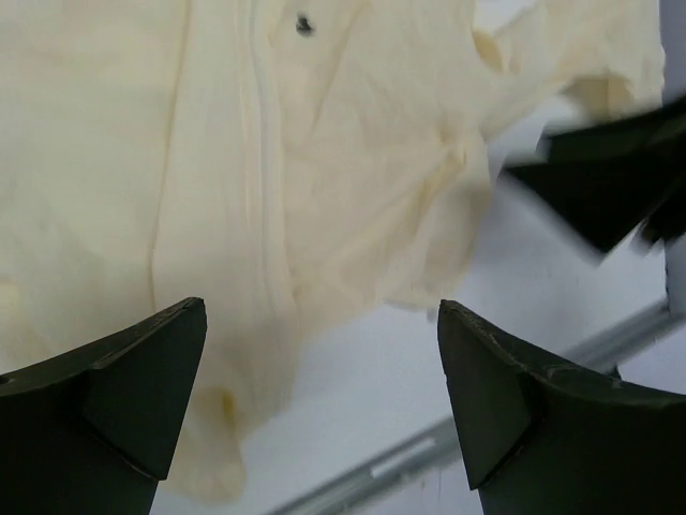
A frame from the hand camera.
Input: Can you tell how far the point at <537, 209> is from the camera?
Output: 44.6 cm or so.
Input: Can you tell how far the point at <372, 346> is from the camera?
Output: 37.9 cm or so.
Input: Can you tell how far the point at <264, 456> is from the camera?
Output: 34.6 cm or so.
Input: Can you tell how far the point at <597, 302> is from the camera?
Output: 51.4 cm or so.
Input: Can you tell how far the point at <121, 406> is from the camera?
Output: 9.3 cm or so.
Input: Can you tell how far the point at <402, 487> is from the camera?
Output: 41.0 cm or so.
